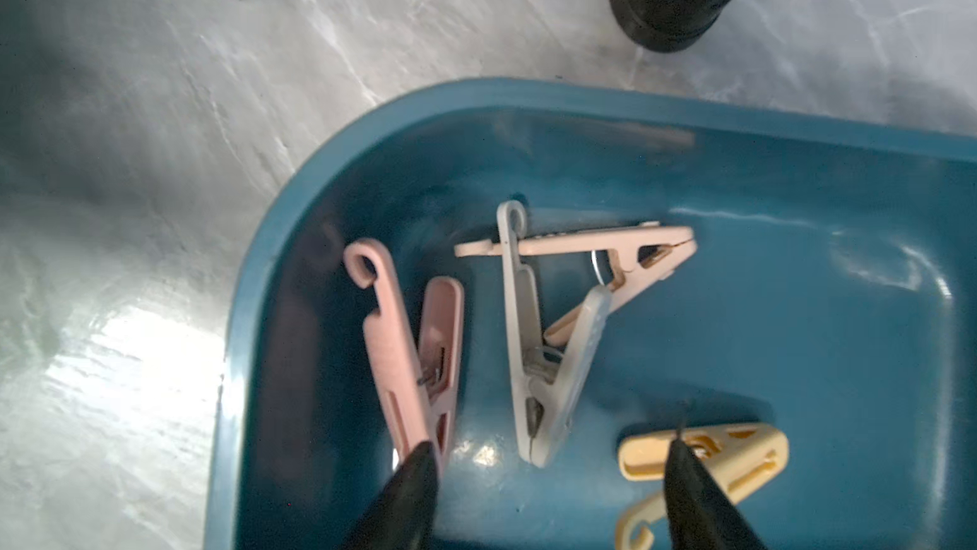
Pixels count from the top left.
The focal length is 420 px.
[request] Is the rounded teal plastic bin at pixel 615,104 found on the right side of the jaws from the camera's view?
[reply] yes
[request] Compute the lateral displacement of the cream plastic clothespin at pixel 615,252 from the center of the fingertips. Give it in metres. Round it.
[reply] 0.02 metres right
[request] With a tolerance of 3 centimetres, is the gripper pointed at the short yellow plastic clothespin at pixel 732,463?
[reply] no
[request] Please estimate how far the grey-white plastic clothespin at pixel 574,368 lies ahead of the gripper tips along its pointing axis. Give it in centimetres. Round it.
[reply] approx. 3 centimetres
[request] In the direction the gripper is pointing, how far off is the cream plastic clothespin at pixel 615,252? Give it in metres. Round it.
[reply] approx. 0.06 metres
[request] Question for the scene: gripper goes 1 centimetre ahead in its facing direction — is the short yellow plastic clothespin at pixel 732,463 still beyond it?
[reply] yes
